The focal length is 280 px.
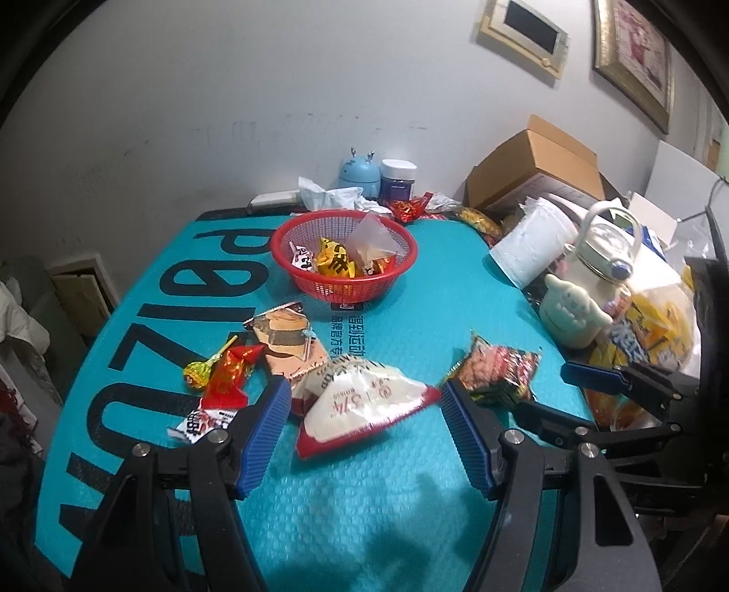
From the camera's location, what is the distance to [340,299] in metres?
0.31

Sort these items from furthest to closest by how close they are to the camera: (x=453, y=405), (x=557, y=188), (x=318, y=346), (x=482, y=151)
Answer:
(x=482, y=151)
(x=557, y=188)
(x=318, y=346)
(x=453, y=405)

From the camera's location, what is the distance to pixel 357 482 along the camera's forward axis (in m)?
0.18

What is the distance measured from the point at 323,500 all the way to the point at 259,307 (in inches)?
8.85

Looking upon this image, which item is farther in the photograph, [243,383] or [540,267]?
[540,267]

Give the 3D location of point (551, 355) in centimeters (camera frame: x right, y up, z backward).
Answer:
(22.6, -5.7, -27.5)

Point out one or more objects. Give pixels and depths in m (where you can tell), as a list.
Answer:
- red plastic mesh basket (344, 255)
- teal bubble-textured table mat (365, 524): 0.157 m

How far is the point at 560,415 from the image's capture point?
0.11 meters

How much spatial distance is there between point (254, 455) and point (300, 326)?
20.2cm

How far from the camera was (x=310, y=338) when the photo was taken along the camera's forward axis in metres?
0.26

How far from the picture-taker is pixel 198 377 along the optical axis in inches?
8.44

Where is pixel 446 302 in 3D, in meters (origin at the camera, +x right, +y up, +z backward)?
(0.105, 0.007, -0.341)

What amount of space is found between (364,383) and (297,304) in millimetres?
149

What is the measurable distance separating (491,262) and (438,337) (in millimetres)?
198

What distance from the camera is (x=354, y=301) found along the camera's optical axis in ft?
1.04

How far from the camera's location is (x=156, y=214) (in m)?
0.53

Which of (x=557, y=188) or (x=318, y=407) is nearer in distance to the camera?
(x=318, y=407)

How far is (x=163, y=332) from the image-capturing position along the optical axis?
26.9 centimetres
